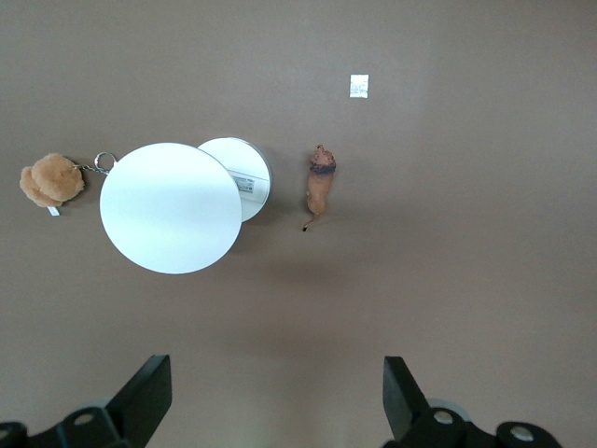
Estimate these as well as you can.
Give the depth of the lion statue at (x=321, y=186) relative to the camera. Tell me briefly. 46.9 centimetres or so.
Where along the depth axis is the spot at pixel (x=227, y=333), counting from the camera? Tell me briefly. 58.5 centimetres or so.
How far does the lion statue at (x=321, y=186) sit from the spot at pixel (x=493, y=120)? Tell me briefly. About 26.5 centimetres, straight-line.
camera to the spot at pixel (x=60, y=14) distance pls
Tell me briefly. Roughly 46.2 centimetres from the viewpoint.
Find which of the spot at pixel (x=115, y=285) and the spot at pixel (x=510, y=430) lies farther from the camera. Tell me briefly. It's the spot at pixel (x=115, y=285).
Please report the distance between the lens and the spot at pixel (x=434, y=273). Tell me briefly. 56.2 centimetres, roughly.
Is the camera more than 38 centimetres away from the spot at pixel (x=493, y=120)? yes
